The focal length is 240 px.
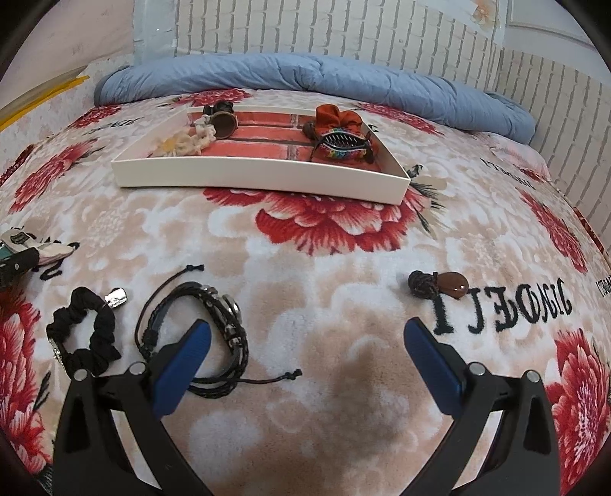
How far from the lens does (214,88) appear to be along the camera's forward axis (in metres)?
0.636

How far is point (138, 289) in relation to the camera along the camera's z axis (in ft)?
0.444

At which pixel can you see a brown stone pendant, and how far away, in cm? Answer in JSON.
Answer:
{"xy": [439, 284], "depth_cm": 16.9}

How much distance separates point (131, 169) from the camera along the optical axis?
0.190 metres

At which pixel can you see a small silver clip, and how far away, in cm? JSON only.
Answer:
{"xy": [116, 295], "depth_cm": 12.0}

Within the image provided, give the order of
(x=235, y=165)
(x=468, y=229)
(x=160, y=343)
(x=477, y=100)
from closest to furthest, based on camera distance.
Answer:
(x=160, y=343) → (x=235, y=165) → (x=468, y=229) → (x=477, y=100)

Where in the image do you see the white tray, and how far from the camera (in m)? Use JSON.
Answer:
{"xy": [260, 177], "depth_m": 0.213}

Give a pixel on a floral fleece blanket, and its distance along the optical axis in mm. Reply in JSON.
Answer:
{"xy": [324, 237], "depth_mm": 195}

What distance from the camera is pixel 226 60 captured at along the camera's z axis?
60.6 cm

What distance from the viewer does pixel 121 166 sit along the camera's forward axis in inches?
7.25

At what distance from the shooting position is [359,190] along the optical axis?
0.742 ft

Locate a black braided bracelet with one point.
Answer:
[214, 327]

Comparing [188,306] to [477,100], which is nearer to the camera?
[188,306]

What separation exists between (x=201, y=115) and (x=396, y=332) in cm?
44.7

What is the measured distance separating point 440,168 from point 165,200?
41.1cm

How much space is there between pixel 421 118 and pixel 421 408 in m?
0.868

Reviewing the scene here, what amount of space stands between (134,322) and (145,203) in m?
0.134

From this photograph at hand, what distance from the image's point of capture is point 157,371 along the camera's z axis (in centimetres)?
6.2

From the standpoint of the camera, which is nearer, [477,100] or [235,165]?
[235,165]

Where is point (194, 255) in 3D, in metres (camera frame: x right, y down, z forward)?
(-0.084, 0.003, 0.164)

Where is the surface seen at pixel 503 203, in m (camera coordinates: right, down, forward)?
(0.353, -0.085, 0.305)

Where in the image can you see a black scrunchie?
(86, 329)

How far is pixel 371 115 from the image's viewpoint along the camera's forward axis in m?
0.517
